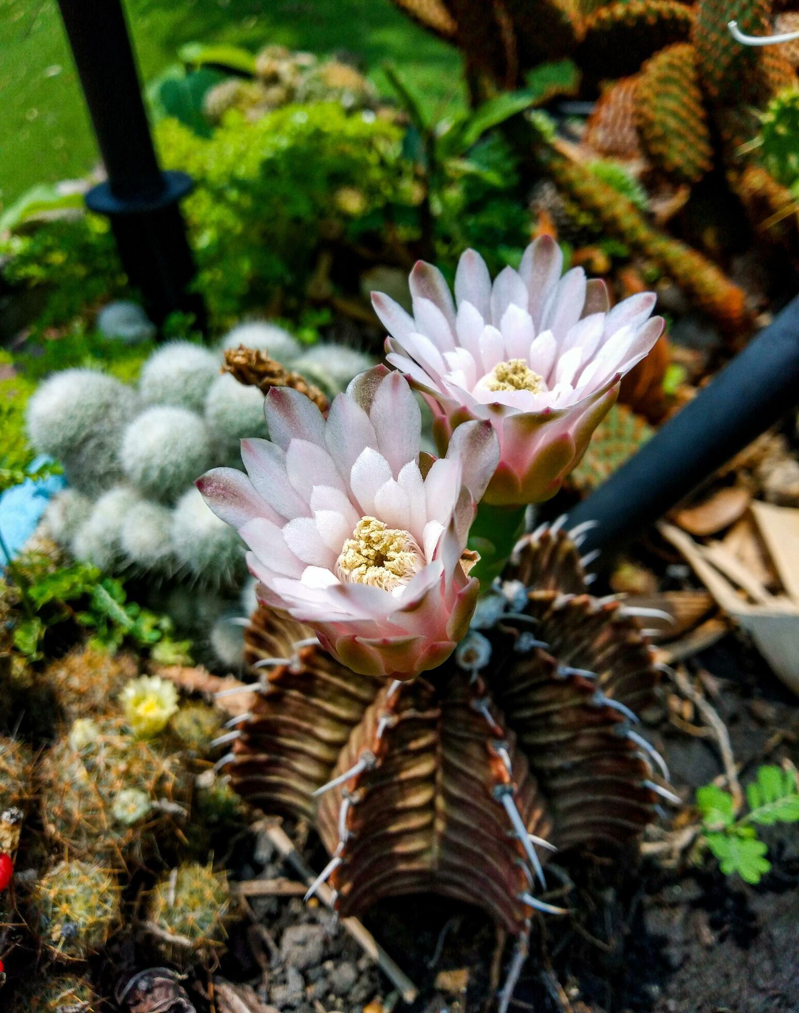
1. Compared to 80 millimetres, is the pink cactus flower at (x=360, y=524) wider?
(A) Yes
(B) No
B
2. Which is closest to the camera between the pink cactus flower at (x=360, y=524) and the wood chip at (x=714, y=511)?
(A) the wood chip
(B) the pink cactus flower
B
